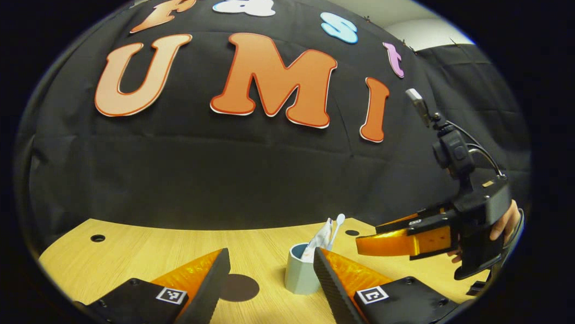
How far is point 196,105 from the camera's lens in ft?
1.289

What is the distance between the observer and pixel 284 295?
24.6cm

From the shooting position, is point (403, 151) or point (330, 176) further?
point (403, 151)

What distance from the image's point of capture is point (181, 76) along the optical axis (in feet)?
1.165

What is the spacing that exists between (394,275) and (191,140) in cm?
68.4

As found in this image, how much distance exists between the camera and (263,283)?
0.282m

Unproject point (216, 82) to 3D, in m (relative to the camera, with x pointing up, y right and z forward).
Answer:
(0.250, -0.185, 0.399)

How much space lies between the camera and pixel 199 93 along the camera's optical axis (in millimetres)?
388

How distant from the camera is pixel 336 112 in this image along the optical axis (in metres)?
0.572

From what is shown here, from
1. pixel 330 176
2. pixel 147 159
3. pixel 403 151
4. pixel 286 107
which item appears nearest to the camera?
pixel 147 159

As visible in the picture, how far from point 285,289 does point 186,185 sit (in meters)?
0.402

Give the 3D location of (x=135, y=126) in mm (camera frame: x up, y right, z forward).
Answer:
(126, -407, 331)

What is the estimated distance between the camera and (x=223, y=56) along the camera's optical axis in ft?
1.272

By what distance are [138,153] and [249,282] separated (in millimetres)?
472

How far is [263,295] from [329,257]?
0.846ft

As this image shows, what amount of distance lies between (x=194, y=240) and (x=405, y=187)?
1042 millimetres

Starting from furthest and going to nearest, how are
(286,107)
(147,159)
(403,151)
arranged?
1. (403,151)
2. (286,107)
3. (147,159)

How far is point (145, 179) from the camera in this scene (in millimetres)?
374

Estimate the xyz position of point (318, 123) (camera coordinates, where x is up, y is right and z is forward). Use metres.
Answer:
(0.143, 0.102, 0.549)

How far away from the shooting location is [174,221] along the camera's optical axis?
0.436 meters

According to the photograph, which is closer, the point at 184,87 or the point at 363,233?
the point at 184,87

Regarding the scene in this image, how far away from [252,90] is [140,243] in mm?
593

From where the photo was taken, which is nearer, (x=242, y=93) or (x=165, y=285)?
(x=165, y=285)
